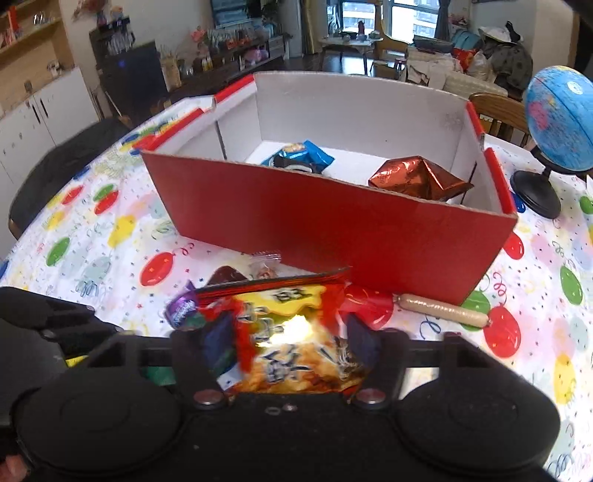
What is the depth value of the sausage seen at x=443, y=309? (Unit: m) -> That's 0.194 meters.
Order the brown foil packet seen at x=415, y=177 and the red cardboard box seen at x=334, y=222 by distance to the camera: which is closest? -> That would be the red cardboard box.
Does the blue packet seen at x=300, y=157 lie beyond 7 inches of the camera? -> Yes
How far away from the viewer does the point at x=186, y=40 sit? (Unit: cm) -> It's 225.6 centimeters away.
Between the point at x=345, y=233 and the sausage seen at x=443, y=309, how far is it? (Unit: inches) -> Roughly 4.1 inches.
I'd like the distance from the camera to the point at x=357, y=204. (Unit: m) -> Roughly 0.153 meters from the viewpoint.
